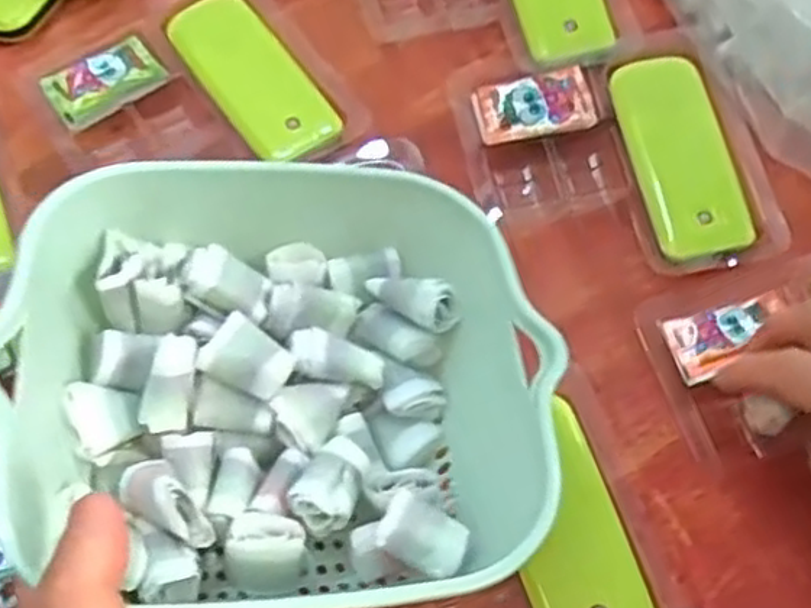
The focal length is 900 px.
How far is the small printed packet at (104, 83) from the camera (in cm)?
43.4
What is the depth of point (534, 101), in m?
0.421
